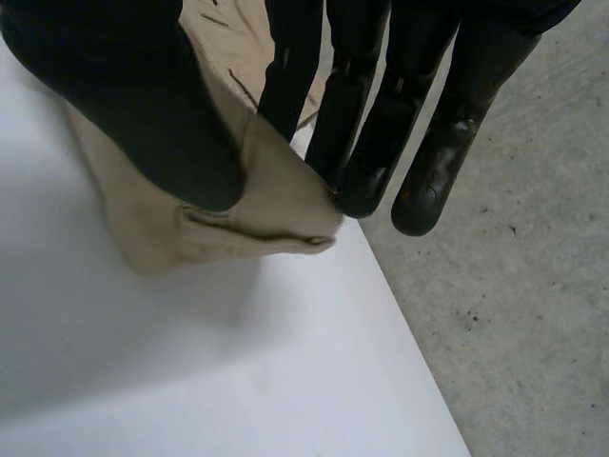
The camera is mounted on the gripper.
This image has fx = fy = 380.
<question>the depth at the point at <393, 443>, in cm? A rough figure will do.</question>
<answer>I'd estimate 26 cm.</answer>
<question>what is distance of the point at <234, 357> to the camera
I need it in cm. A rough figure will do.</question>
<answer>Its depth is about 16 cm.</answer>
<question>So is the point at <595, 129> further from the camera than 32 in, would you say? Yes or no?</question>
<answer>no</answer>
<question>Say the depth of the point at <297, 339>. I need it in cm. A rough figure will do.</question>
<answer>It's roughly 22 cm from the lens.</answer>
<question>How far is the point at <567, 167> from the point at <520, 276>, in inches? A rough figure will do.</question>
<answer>approx 5 in</answer>
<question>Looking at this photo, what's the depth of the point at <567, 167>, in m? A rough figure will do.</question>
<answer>Depth: 0.43 m.</answer>
